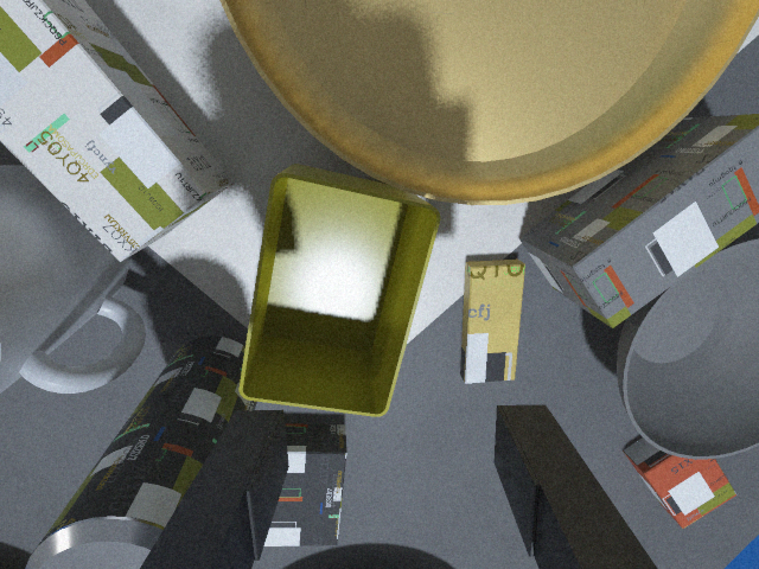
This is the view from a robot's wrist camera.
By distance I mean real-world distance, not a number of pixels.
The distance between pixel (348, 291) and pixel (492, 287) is 8.3 centimeters.
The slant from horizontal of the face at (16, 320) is 90°.
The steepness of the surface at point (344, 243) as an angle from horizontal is 0°.
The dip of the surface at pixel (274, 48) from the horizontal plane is 40°.
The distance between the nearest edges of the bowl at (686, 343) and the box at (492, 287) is 5.3 centimeters.
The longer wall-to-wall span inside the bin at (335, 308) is 9.8 centimeters.
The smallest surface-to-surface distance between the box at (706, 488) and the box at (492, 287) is 11.7 centimeters.
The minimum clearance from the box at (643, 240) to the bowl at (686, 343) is 0.4 centimeters.
